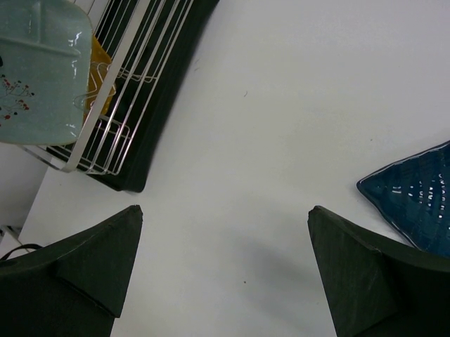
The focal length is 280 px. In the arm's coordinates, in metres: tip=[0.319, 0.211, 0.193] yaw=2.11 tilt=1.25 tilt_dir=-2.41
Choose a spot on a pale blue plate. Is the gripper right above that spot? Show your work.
Pale blue plate: pixel (46, 34)
Going straight down, the gripper lands at: (318, 241)
Error right in the picture ≈ -0.313 m
Error up in the picture ≈ 0.300 m
Picture right, in the arm's axes = (cos(yaw), sin(yaw)) = (cos(2.11), sin(2.11)) = (-0.513, 0.858)
Picture up, in the arm's axes = (-sin(yaw), cos(yaw)) = (-0.858, -0.513)
Move = error right * picture right + error up * picture up = -0.313 * (-0.513, 0.858) + 0.300 * (-0.858, -0.513) = (-0.097, -0.422) m
Goal = tip + move = (0.319, 0.211) + (-0.097, -0.422) = (0.222, -0.211) m
Distance to move = sqrt((-0.097)^2 + (-0.422)^2) = 0.433 m
Lined up (within 0.02 m)? 0.433 >= 0.02, so no
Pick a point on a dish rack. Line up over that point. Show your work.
Dish rack: pixel (108, 156)
Going straight down, the gripper lands at: (318, 241)
Error right in the picture ≈ -0.305 m
Error up in the picture ≈ 0.149 m
Picture right, in the arm's axes = (cos(yaw), sin(yaw)) = (cos(2.11), sin(2.11)) = (-0.513, 0.858)
Picture up, in the arm's axes = (-sin(yaw), cos(yaw)) = (-0.858, -0.513)
Move = error right * picture right + error up * picture up = -0.305 * (-0.513, 0.858) + 0.149 * (-0.858, -0.513) = (0.029, -0.338) m
Goal = tip + move = (0.319, 0.211) + (0.029, -0.338) = (0.348, -0.127) m
Distance to move = sqrt(0.029^2 + (-0.338)^2) = 0.339 m
Lined up before the move (within 0.02 m)? 0.339 >= 0.02, so no
